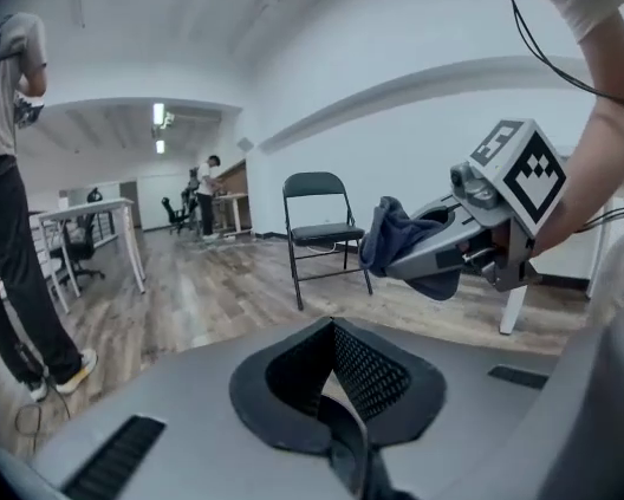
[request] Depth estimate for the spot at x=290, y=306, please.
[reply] 1.035m.
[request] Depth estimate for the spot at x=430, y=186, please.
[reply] 1.090m.
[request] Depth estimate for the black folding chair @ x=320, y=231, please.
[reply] 0.977m.
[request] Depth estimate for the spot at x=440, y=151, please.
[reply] 0.953m.
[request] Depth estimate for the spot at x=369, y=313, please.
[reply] 0.877m.
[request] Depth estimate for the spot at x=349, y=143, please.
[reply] 1.507m.
